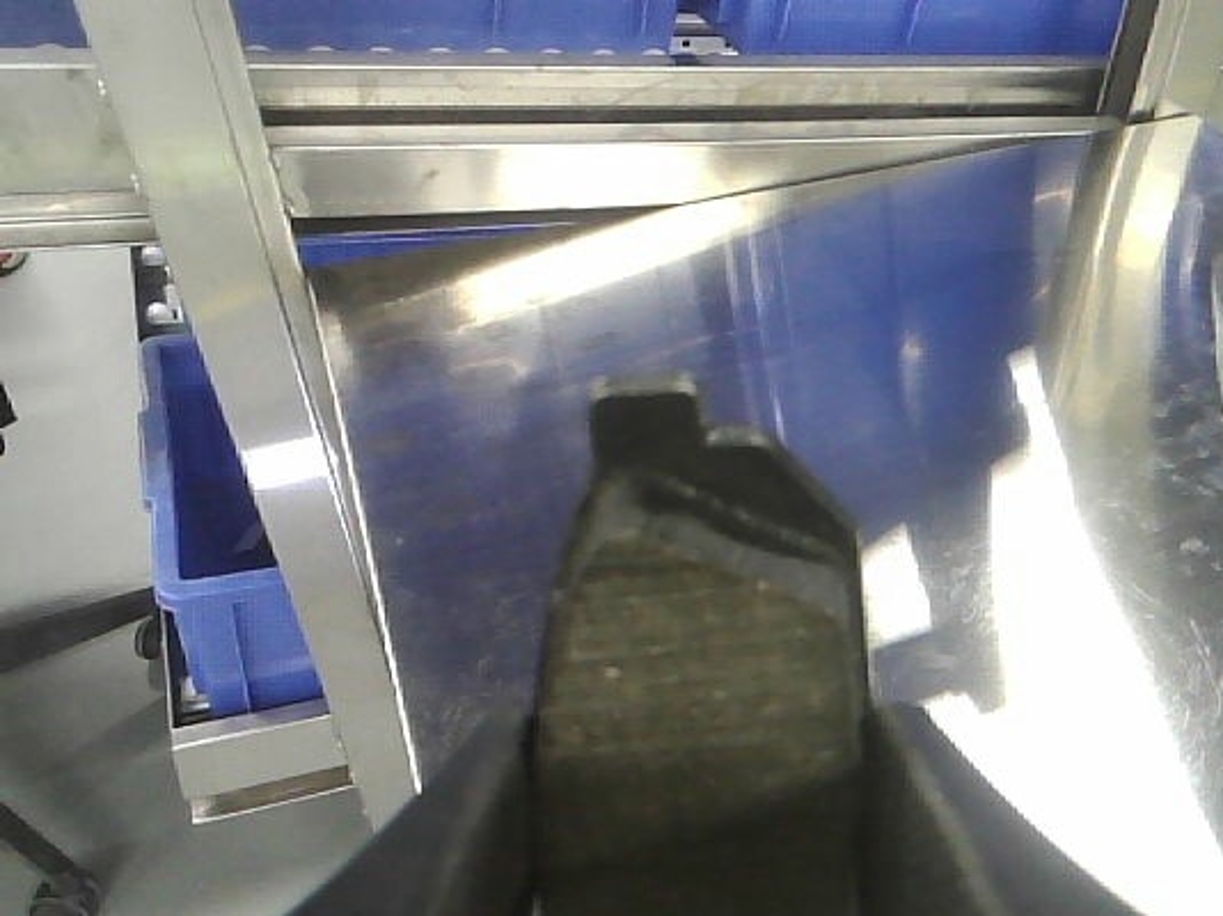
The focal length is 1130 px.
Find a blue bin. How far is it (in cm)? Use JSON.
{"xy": [221, 585], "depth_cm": 97.7}
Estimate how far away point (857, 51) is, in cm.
77.3
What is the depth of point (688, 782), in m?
0.108
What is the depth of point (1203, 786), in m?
0.389
